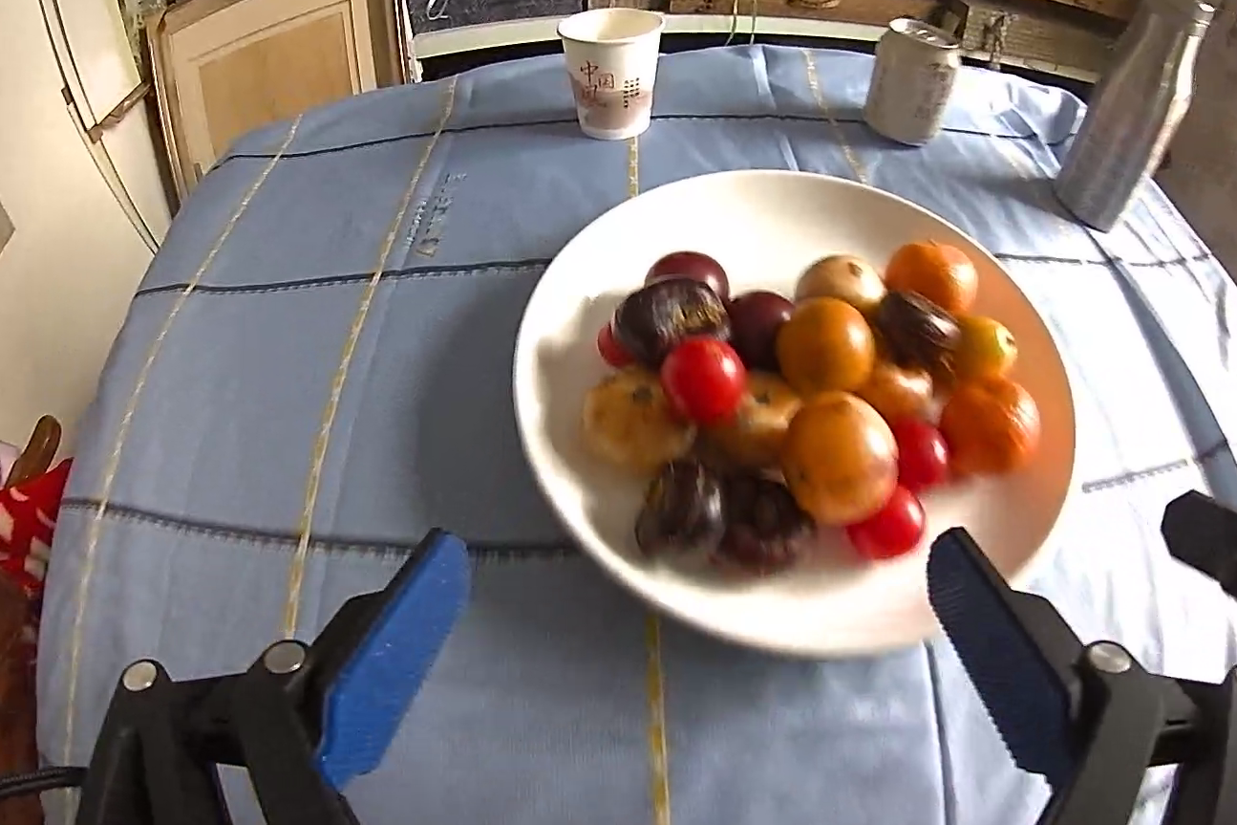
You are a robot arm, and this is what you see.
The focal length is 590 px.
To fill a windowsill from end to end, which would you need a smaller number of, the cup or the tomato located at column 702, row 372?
the cup
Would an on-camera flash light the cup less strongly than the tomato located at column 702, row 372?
yes
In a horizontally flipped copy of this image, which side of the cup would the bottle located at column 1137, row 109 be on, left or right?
left
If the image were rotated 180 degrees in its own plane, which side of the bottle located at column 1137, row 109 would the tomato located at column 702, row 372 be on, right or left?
right
